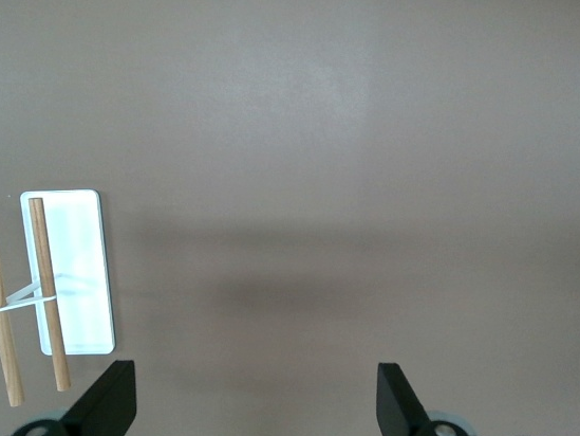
Q: Which is closer to the camera if you compare the surface at x=544, y=88 and the surface at x=206, y=410?
A: The surface at x=544, y=88.
Q: Please compute the straight-line distance between the surface at x=206, y=410 and the surface at x=113, y=348. Round it.
A: About 17 cm.
Q: Depth of the surface at x=494, y=241 from the viewer? Round it.
A: About 57 cm.
Q: What's the distance to the surface at x=510, y=345 from the camera position? Round it.
A: About 60 cm.
